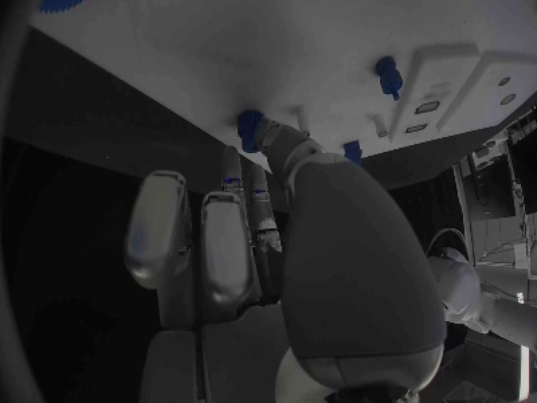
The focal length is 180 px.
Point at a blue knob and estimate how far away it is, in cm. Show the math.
Position in the image: (385, 69)
Edge pixels: (381, 58), (398, 99)
Apparent size = sqrt((398 - 381)^2 + (99 - 58)^2) = 44 px
Real size ≈ 2.3 cm
Distance = focal length * real size / apparent size = 180 * 2.3 / 44 = 9.4 cm
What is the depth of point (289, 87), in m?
0.109
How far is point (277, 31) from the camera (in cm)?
7.2
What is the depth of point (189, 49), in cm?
6.8
